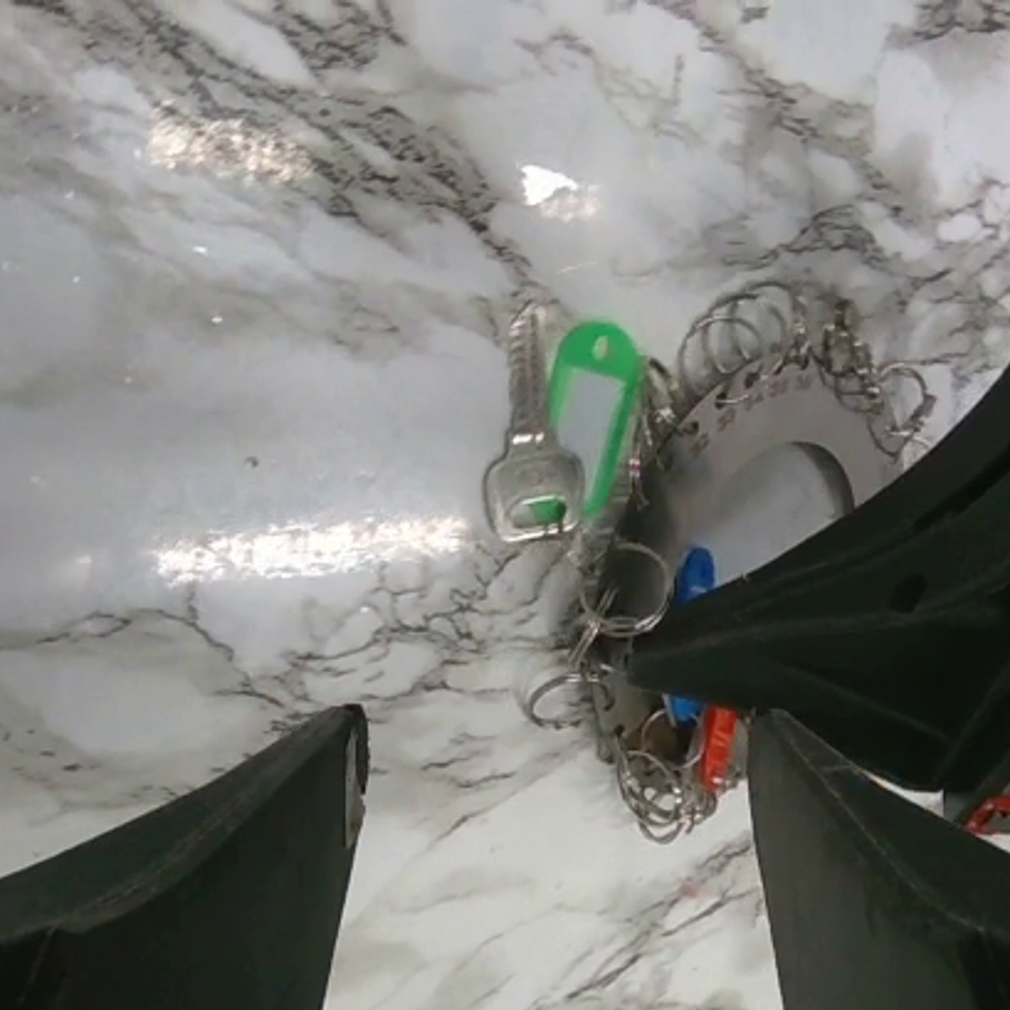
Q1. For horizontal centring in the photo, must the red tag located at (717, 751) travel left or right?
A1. Left

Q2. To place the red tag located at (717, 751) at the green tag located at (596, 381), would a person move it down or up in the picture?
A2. Up

